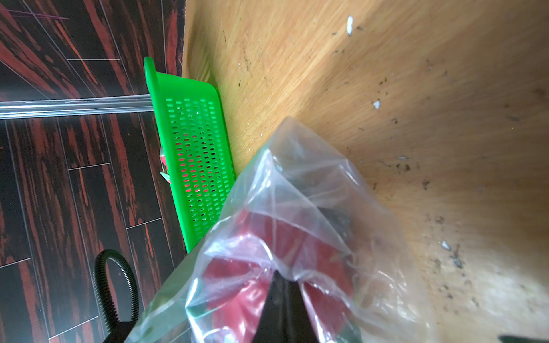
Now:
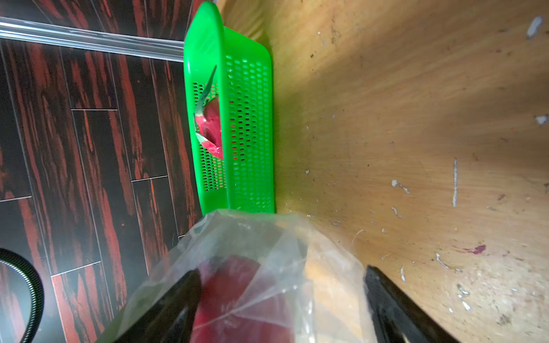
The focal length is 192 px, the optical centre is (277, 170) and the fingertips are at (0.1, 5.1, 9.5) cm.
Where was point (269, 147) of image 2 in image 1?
[228, 174]
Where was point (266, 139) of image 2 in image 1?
[223, 166]
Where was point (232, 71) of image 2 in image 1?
[174, 111]
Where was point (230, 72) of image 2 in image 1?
[172, 112]
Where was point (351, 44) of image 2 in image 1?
[258, 68]
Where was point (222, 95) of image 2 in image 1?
[163, 133]
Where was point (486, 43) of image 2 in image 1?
[328, 46]
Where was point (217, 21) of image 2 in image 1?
[151, 71]
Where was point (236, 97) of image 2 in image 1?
[181, 134]
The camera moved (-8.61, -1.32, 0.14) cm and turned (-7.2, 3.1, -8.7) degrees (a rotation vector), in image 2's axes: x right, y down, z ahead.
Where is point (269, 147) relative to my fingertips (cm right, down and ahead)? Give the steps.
In image 1: (228, 174)
Lens distortion: small
Corrected for the turn = (228, 174) rotated by (7.2, -3.1, 8.7) degrees = (218, 141)
Parallax in x = 218 − 269 = -51 px
Pixels from centre = 218 − 277 = -59 px
Depth = (focal length × move right − pixels from centre × move ahead) / parallax = (192 × (-8.61) − (-59) × 0.14) / (-51) = (-1653.12 − (-8.26)) / (-51) = -1644.86 / (-51) = 32.3 cm
Right of the camera ≈ -1.4 cm
Down from the camera ≈ -3.5 cm
Offset = (right, down, depth) − fingertips = (-1.4, -3.5, 32.3) − (0.1, 5.1, 9.5) = (-1.5, -8.6, 22.8) cm
Between the fingers? no
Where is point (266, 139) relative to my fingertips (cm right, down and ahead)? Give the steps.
In image 1: (223, 166)
Lens distortion: small
Corrected for the turn = (223, 166) rotated by (7.2, -3.1, 8.7) degrees = (214, 132)
Parallax in x = 214 − 266 = -52 px
Pixels from centre = 214 − 277 = -63 px
Depth = (focal length × move right − pixels from centre × move ahead) / parallax = (192 × (-8.61) − (-63) × 0.14) / (-52) = (-1653.12 − (-8.82)) / (-52) = -1644.3 / (-52) = 31.6 cm
Right of the camera ≈ -1.8 cm
Down from the camera ≈ -4.7 cm
Offset = (right, down, depth) − fingertips = (-1.8, -4.7, 31.6) − (0.1, 5.1, 9.5) = (-1.9, -9.8, 22.1) cm
Between the fingers? no
